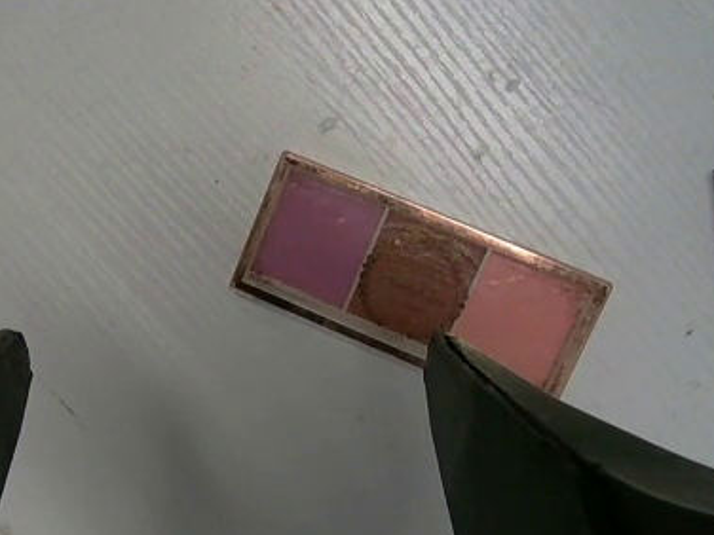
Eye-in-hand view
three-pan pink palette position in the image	(418, 277)
